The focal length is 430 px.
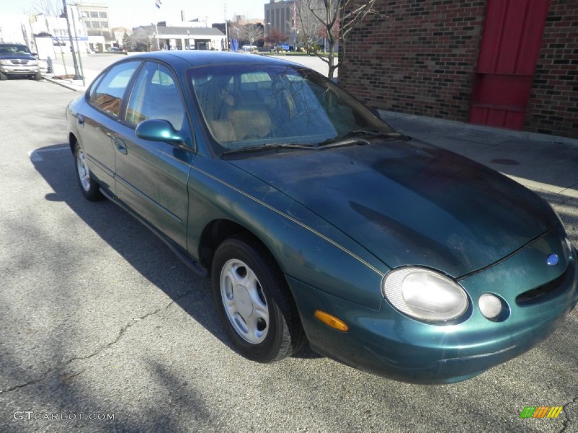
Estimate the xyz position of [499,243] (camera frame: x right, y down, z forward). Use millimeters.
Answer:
(993, 129, 2037)

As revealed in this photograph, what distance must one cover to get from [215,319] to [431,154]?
1844 mm

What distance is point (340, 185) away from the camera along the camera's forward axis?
2.30 metres

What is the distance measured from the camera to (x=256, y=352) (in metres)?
2.36

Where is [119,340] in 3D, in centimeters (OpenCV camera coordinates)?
(-103, 75, 263)

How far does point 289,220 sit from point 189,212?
89cm

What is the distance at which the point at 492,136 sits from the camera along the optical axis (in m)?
7.64

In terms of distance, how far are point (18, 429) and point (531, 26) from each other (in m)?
8.23

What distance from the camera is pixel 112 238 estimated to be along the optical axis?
13.2 feet

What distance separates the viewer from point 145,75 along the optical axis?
3443mm

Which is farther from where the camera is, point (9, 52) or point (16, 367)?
point (9, 52)

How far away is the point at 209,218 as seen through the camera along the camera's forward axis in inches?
99.6

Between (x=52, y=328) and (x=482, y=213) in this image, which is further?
(x=52, y=328)

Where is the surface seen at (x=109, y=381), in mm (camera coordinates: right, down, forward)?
(-952, 877, 2297)

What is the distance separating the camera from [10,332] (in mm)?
2678

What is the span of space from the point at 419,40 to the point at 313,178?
756 cm

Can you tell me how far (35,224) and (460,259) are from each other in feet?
13.5

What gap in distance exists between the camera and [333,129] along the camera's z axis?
3061mm

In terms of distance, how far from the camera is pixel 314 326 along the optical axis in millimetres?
1979

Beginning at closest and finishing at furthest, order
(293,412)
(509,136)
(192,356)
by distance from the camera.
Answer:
(293,412) → (192,356) → (509,136)

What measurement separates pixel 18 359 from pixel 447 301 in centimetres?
233

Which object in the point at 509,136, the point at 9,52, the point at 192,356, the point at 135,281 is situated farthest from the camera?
the point at 9,52

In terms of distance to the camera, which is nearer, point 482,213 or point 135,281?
point 482,213
